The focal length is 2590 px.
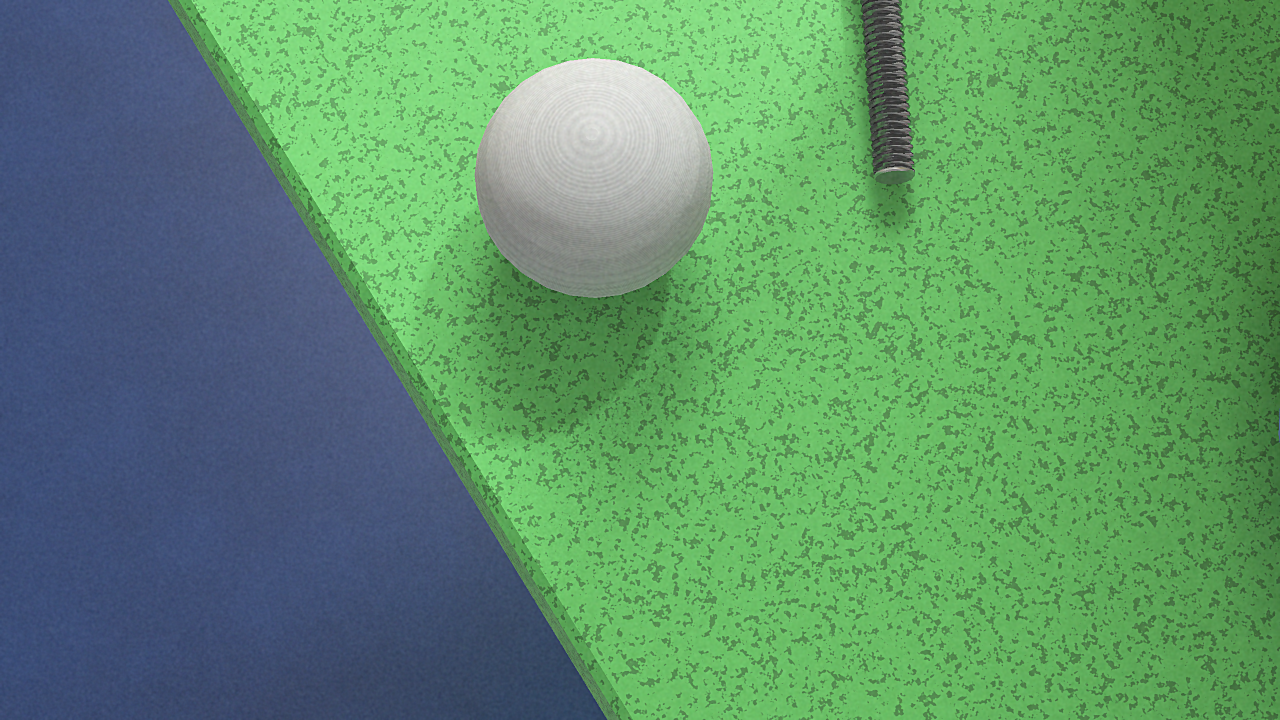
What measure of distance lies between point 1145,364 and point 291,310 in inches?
32.81

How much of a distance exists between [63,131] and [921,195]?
88.1cm

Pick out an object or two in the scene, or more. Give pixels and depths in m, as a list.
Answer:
- ball (594, 177): 0.444 m

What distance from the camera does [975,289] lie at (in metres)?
0.48

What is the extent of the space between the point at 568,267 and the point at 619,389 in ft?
0.11

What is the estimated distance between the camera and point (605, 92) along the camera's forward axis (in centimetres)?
44.9

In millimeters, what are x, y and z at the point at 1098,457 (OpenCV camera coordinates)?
(84, 18, 473)

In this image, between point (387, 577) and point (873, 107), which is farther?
point (387, 577)

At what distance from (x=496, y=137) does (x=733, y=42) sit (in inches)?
2.52

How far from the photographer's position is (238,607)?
48.26 inches

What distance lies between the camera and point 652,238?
0.45 metres

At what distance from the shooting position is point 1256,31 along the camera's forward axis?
0.50 m

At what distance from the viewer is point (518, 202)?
44.9cm

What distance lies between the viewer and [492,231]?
46.0 cm

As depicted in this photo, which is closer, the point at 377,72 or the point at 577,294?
the point at 577,294

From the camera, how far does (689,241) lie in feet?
1.51

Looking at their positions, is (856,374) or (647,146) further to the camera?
(856,374)

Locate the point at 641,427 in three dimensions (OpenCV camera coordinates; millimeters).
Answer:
(0, 12, 475)
